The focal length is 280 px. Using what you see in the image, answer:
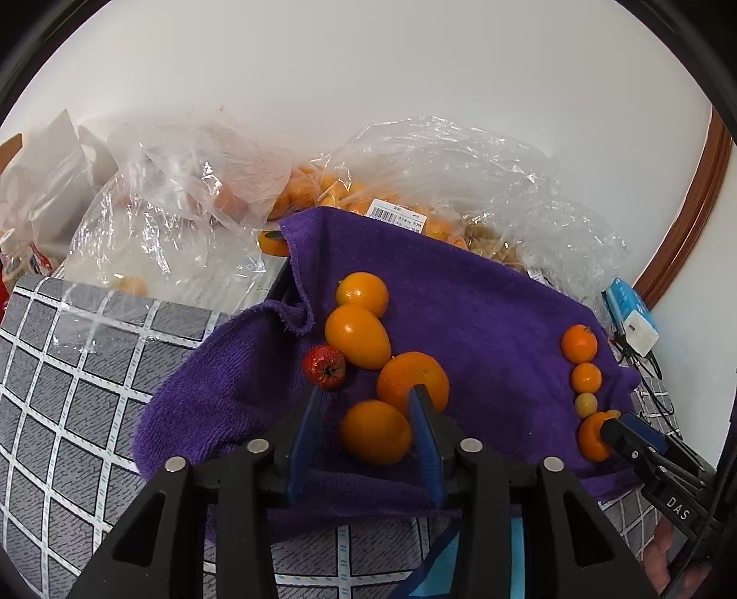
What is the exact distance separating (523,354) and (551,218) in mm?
209

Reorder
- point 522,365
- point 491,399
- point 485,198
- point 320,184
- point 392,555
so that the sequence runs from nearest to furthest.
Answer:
point 392,555 → point 491,399 → point 522,365 → point 320,184 → point 485,198

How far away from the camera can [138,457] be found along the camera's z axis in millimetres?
72

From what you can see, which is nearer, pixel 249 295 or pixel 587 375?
pixel 249 295

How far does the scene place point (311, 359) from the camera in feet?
0.459

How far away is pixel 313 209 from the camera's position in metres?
0.216

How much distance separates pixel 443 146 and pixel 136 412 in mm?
344

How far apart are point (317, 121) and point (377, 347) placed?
0.295m

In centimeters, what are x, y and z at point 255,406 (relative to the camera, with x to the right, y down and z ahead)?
(-4.5, 3.6, 10.8)

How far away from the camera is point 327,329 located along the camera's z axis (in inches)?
6.01

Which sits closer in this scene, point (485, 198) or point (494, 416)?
point (494, 416)

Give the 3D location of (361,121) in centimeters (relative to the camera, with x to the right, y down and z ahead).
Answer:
(-0.4, -24.0, 28.2)

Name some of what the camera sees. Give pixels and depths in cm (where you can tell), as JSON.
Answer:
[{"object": "purple towel", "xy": [484, 314], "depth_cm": 23.8}, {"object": "small red fruit", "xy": [324, 367], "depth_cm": 13.9}, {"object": "orange", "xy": [376, 431], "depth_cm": 11.7}, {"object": "grey checked cloth", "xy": [69, 369]}]

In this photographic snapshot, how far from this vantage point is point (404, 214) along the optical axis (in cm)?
26.3

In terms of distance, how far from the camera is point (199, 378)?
0.097 m

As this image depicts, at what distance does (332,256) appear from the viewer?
0.219 m

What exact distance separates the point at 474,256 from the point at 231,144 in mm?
249

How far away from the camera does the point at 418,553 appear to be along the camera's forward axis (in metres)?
0.103
